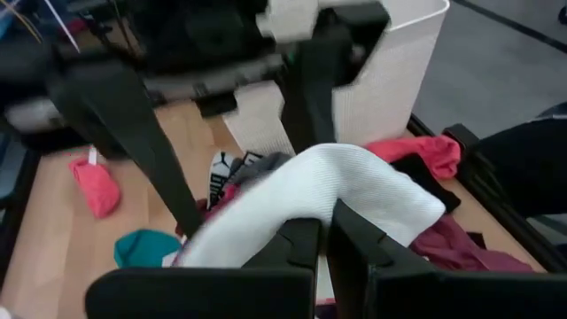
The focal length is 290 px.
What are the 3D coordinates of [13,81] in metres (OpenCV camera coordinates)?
(-0.096, -0.029, 0.100)

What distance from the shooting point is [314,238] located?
7.2 centimetres

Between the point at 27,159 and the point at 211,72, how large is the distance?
72.6 cm

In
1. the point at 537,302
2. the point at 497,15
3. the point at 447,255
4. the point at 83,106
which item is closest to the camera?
the point at 537,302

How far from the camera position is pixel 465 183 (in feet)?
1.373

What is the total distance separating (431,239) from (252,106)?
0.256m

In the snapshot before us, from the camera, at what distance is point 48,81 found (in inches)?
4.04

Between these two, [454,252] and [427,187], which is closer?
[454,252]

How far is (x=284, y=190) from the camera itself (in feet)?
0.296

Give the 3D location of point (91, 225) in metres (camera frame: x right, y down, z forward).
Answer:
(-0.342, 0.111, 0.500)

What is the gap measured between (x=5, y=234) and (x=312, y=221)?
2.201ft

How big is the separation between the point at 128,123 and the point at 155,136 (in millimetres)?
11

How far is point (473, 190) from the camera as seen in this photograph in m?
0.408

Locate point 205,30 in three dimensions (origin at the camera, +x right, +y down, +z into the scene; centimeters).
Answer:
(-3.7, -6.1, 13.1)

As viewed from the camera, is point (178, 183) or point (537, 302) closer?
point (537, 302)

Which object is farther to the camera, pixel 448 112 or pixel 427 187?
pixel 448 112

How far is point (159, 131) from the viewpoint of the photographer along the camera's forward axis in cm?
11.4

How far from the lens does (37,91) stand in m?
0.115

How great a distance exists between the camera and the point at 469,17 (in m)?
2.114

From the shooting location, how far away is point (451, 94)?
165.8 centimetres

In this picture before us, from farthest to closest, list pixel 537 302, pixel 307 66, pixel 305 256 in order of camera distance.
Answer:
pixel 307 66 > pixel 305 256 > pixel 537 302

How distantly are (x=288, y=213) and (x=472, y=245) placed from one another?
1.013 ft

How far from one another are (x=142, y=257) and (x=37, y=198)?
0.319 metres
